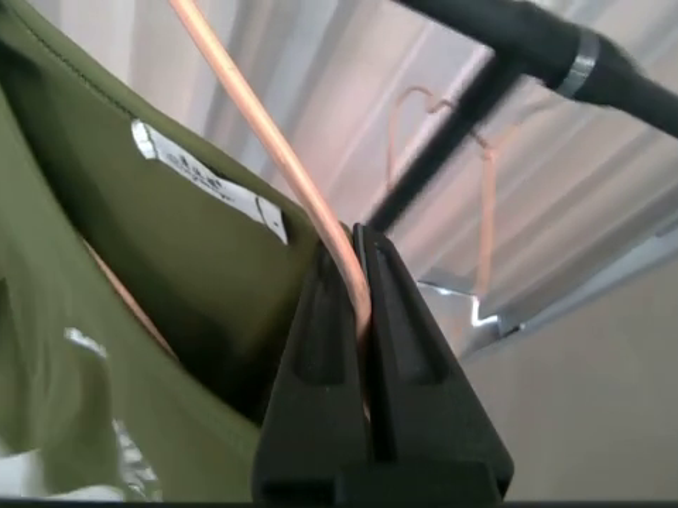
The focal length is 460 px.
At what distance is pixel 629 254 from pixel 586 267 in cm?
13.3

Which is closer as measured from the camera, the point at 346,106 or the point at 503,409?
the point at 346,106

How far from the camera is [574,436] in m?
1.204

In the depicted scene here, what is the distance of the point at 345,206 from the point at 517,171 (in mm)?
472

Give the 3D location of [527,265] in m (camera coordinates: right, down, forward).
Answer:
(0.627, 0.040, 1.568)

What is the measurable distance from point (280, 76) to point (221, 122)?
21.2 centimetres

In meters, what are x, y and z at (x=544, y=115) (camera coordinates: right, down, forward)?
(0.477, -0.325, 1.094)

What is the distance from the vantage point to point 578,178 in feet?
4.127

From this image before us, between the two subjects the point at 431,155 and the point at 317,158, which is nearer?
the point at 431,155

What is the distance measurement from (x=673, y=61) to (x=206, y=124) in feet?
3.404

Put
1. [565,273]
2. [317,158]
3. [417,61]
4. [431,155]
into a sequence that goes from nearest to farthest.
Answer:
[431,155], [417,61], [317,158], [565,273]

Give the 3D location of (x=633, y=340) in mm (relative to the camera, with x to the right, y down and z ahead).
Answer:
(712, 211, 1145)

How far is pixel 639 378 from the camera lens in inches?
43.71

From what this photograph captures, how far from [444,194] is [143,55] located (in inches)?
32.98

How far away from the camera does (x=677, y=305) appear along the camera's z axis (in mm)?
1080

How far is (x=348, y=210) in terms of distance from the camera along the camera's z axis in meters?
1.364

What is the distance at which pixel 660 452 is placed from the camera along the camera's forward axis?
3.393 ft

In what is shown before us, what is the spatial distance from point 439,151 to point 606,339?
111.7 cm

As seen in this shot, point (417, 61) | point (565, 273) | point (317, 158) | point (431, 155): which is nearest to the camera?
point (431, 155)

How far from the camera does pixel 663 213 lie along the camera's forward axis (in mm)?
1295

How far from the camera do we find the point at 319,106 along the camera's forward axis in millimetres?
1076

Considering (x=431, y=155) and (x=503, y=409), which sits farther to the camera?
(x=503, y=409)

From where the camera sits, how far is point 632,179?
1258 mm
